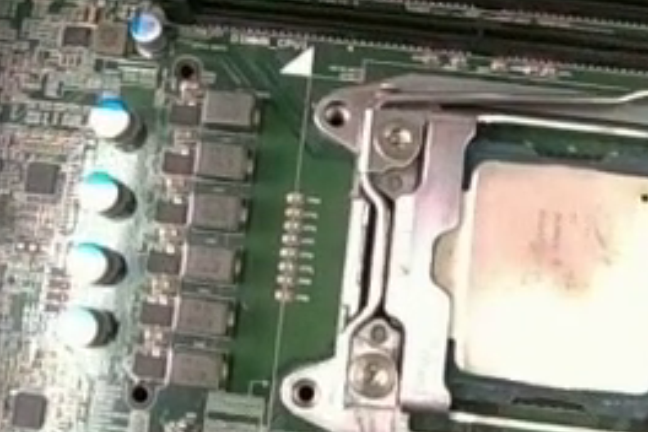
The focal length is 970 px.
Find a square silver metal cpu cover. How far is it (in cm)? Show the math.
Location: (563, 244)
Edge pixels: (553, 386), (569, 168)
Size in the image = √((569 - 553)² + (386 - 168)²) = 219 px
Actual size ≈ 4.2 cm
Depth = focal length × actual size / size in the image = 970 × 4.2 / 219 = 18.6 cm
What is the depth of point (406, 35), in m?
0.200
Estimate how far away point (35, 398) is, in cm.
19.1
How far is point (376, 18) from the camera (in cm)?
20.0
